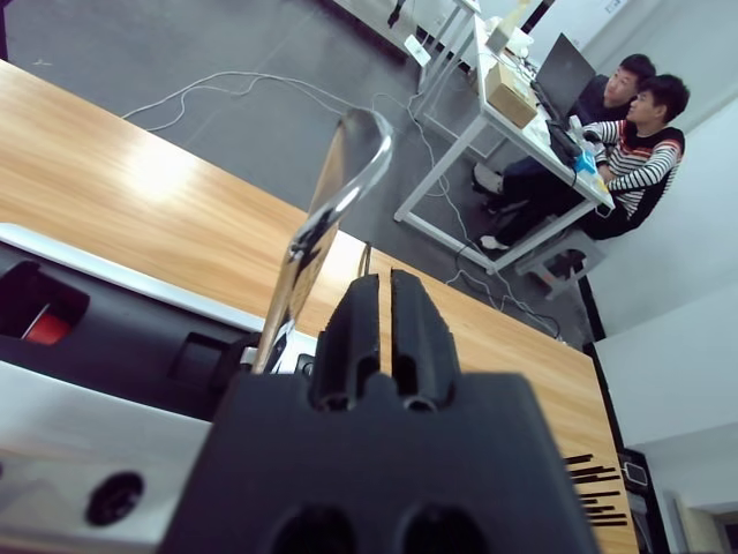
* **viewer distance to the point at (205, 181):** 0.5 meters
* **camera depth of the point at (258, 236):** 0.5 meters
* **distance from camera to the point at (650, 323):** 2.1 meters
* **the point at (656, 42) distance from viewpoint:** 3.0 meters
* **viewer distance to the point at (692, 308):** 1.9 meters
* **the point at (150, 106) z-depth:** 1.4 meters
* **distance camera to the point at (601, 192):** 1.6 meters
